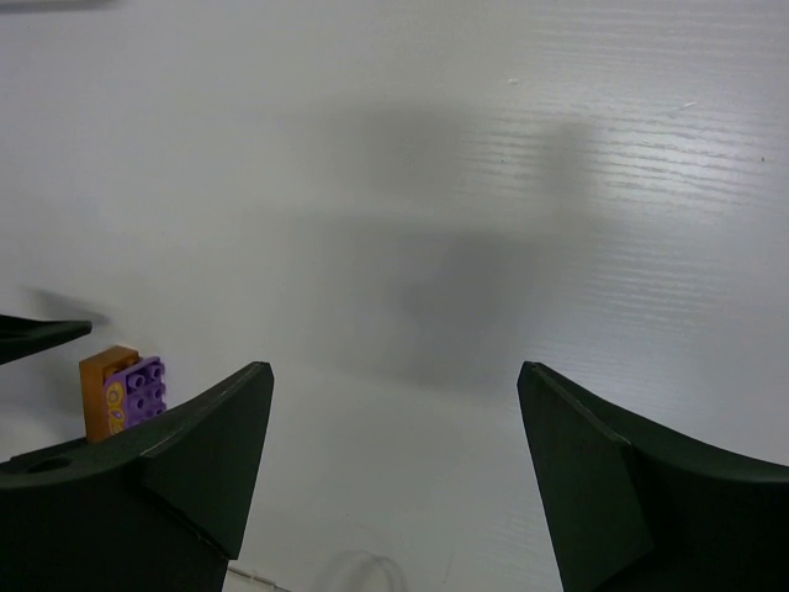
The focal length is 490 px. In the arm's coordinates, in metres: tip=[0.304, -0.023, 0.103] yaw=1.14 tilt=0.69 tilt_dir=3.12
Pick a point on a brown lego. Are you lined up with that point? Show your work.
Brown lego: pixel (100, 366)
Spot straight below the gripper: (465, 293)
Offset right in the image ~ -0.236 m
Offset up in the image ~ -0.059 m
Image right, in the arm's axes = (cos(yaw), sin(yaw)) = (cos(1.14), sin(1.14)) = (0.418, 0.909)
Image up, in the arm's axes = (-sin(yaw), cos(yaw)) = (-0.909, 0.418)
Move = offset right * image right + offset up * image up = -0.236 * (0.418, 0.909) + (-0.059) * (-0.909, 0.418) = (-0.045, -0.239) m
Goal = tip + move = (0.304, -0.023) + (-0.045, -0.239) = (0.259, -0.262) m
Distance to move = sqrt((-0.045)**2 + (-0.239)**2) = 0.243 m
Lined up (within 0.02 m)? 0.243 >= 0.02, so no
